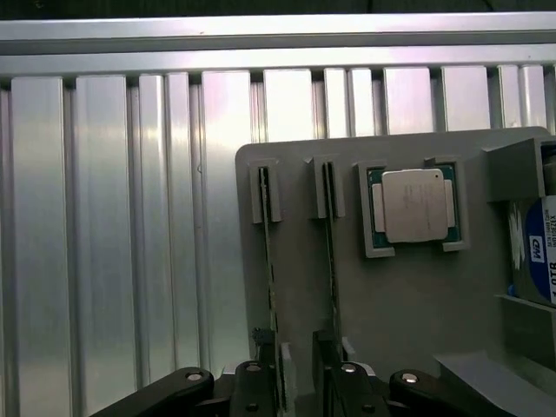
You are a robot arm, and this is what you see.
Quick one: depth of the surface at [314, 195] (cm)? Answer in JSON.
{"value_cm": 19.5}
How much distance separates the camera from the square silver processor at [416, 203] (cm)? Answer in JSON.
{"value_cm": 20.2}
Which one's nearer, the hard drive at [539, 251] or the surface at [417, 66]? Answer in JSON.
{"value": "hard drive at [539, 251]"}
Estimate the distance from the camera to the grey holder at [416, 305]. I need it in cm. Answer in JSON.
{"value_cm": 21.3}
